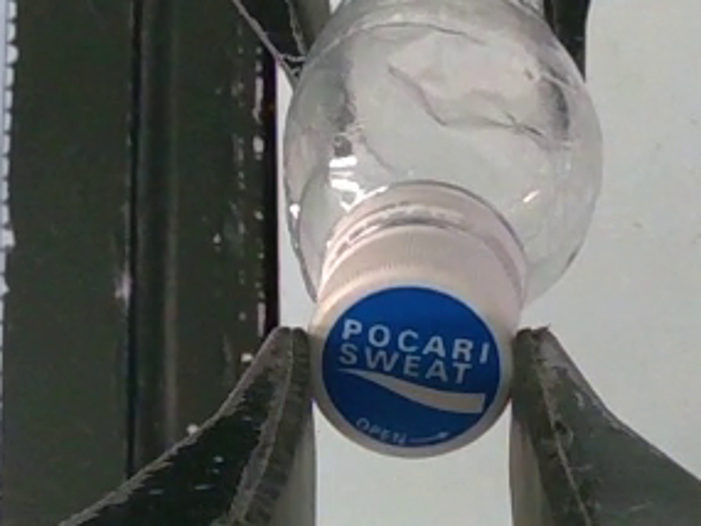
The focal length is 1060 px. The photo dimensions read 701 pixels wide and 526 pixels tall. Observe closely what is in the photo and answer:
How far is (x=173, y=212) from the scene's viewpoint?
484 millimetres

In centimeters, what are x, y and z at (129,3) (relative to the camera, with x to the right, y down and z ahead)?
(-10.3, -12.2, 49.9)

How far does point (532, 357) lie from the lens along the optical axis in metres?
0.13

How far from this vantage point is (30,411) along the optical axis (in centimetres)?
48.0

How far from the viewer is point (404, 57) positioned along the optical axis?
0.19 m

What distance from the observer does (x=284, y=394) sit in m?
0.12

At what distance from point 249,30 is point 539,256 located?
33.5 centimetres

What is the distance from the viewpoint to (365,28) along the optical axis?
0.20 meters

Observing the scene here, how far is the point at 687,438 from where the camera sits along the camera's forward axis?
1.449ft

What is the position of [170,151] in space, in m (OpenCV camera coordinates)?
(-0.081, -0.051, 0.488)

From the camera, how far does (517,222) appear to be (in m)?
0.18

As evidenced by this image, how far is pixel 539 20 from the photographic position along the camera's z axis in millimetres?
210

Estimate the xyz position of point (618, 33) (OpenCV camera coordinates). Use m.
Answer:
(0.122, -0.104, 0.468)

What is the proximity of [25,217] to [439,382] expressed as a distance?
391 millimetres
